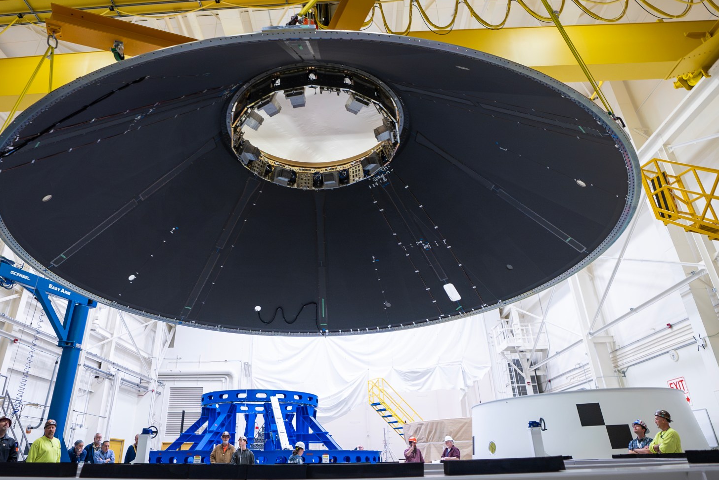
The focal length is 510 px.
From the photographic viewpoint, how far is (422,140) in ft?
8.64

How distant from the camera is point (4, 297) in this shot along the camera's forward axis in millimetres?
15024

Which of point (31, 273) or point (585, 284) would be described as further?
point (585, 284)

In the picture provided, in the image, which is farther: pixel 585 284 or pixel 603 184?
pixel 585 284

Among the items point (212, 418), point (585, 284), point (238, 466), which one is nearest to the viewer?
point (238, 466)

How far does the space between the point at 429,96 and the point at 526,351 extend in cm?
2133

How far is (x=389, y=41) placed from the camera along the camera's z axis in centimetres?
158

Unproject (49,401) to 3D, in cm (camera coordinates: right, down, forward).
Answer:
(-1067, 552, 1691)

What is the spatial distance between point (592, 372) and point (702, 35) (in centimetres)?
1142

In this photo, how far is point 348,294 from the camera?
118 inches

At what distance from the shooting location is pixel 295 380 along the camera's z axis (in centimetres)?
2284

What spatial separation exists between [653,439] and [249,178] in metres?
7.32

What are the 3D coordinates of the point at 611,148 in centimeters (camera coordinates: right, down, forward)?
(101, -37, 213)

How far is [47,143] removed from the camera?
195cm

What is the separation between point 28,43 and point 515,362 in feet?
68.8

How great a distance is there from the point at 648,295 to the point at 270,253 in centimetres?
1537

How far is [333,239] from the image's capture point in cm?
291

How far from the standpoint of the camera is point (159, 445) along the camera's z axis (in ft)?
75.6

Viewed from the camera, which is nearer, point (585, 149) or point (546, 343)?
point (585, 149)

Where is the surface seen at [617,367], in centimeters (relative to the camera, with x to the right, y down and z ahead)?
(825, 408, 1721)

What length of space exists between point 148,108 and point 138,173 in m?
0.40

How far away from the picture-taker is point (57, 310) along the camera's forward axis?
17431 millimetres

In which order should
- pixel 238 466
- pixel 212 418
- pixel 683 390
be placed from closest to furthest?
pixel 238 466 < pixel 212 418 < pixel 683 390
